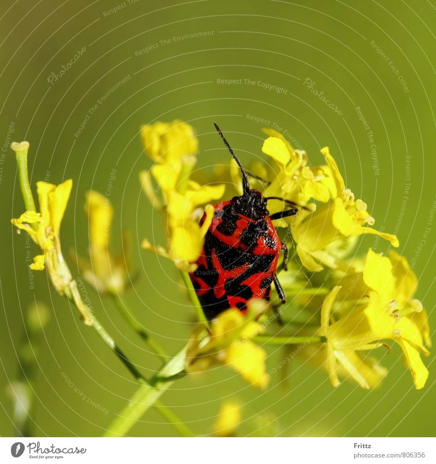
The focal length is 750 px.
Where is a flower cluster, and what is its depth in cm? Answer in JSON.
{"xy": [316, 247], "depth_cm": 4.7}
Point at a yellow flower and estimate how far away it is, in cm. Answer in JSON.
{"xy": [48, 230], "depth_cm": 4.6}
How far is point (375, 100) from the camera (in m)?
0.059
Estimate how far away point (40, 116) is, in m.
0.056
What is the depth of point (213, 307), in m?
0.048
